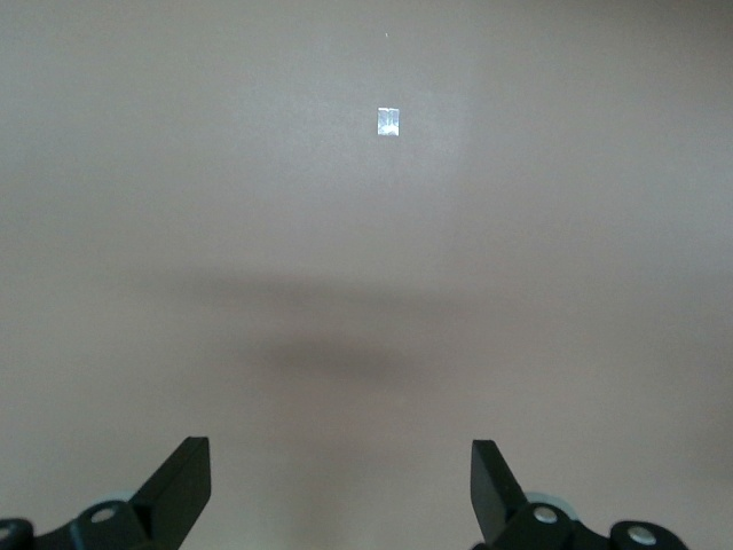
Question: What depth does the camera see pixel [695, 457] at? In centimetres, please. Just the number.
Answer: 61.9

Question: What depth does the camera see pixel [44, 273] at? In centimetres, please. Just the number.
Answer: 52.5

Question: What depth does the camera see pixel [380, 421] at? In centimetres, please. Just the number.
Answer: 58.3

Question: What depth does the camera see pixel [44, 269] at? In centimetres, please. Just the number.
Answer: 52.5

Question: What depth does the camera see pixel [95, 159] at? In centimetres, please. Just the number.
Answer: 50.4

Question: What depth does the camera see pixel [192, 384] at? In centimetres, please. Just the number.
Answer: 56.1

